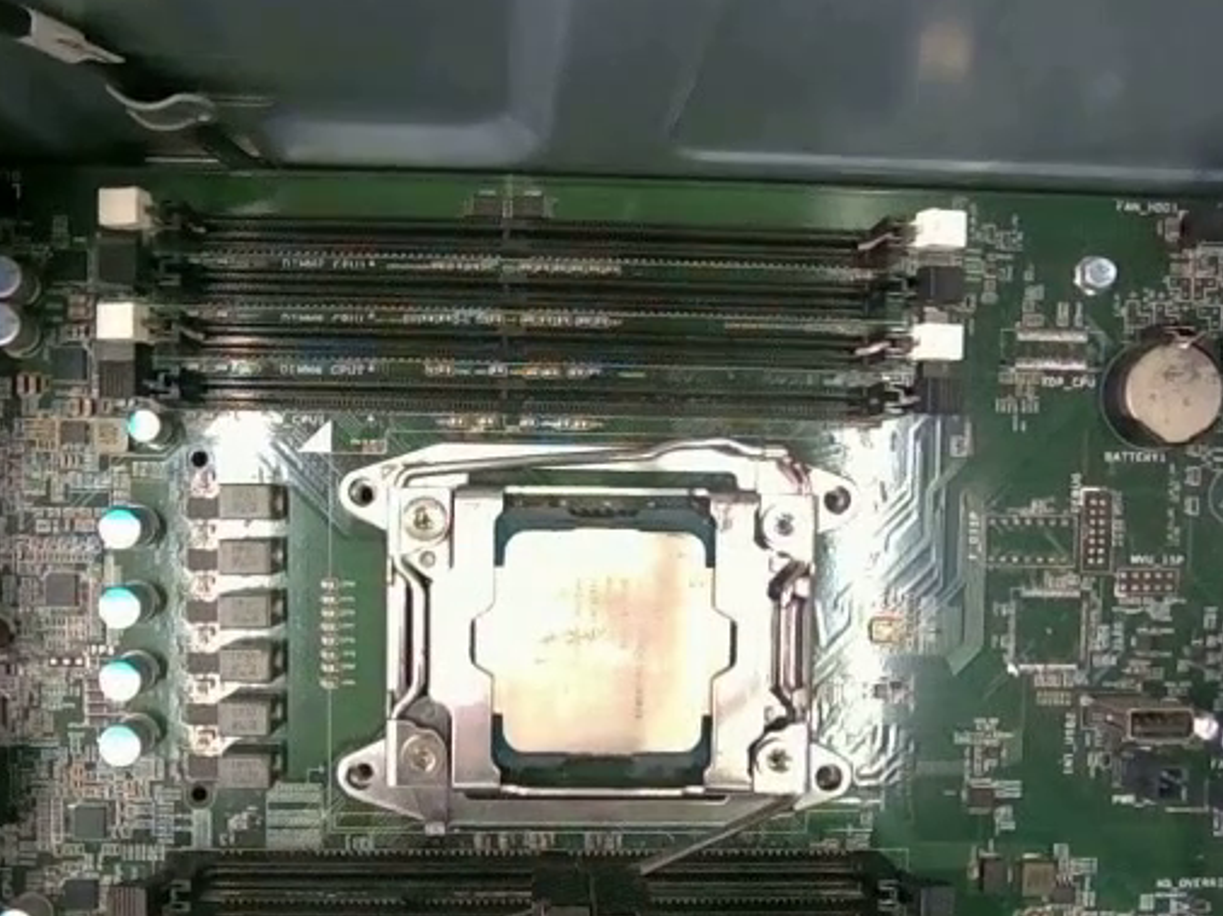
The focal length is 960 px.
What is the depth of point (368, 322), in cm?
18.8
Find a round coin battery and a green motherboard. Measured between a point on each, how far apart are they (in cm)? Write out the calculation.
Round coin battery: pixel (1158, 390), depth ≈ 18.9 cm
Green motherboard: pixel (1016, 578), depth ≈ 19.6 cm
Offset across the image ≈ 4.6 cm
Depth offset = 19.6 - 18.9 = 0.7 cm
Total distance = √(offset across the image² + depth offset²) = √(4.6² + 0.7²) = 4.7 cm
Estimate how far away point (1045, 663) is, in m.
0.197
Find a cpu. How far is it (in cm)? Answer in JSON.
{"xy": [603, 651], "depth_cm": 18.5}
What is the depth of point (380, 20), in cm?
14.0
